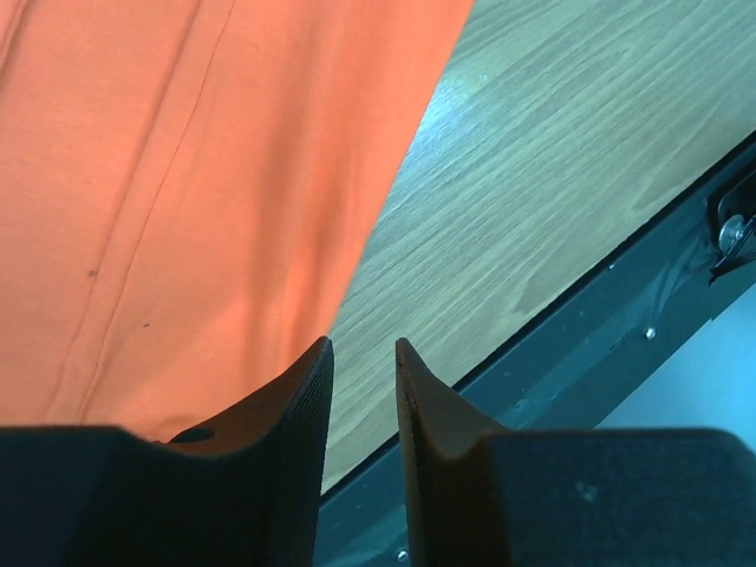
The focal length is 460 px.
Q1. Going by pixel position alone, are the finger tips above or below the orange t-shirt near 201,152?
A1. below

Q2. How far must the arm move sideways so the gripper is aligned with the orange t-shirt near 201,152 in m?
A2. 0.062m left

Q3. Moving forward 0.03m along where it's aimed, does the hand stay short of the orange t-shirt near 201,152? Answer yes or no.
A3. yes

